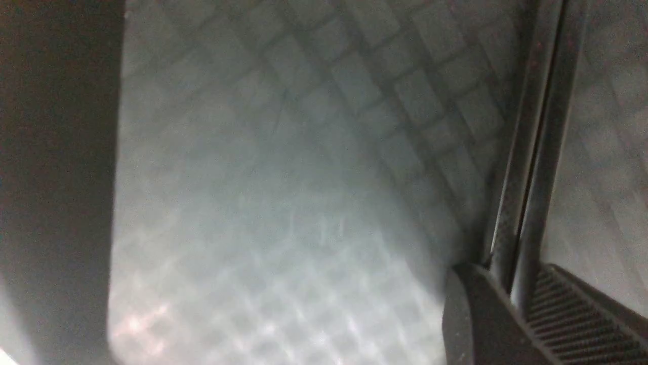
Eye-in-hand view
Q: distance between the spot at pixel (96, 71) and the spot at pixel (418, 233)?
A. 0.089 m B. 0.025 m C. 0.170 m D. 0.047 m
A. 0.089 m
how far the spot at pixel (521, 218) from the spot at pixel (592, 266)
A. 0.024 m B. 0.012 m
A. 0.024 m
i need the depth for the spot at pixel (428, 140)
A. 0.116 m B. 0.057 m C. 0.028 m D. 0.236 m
A. 0.116 m
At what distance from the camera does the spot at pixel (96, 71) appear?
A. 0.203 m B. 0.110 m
B. 0.110 m
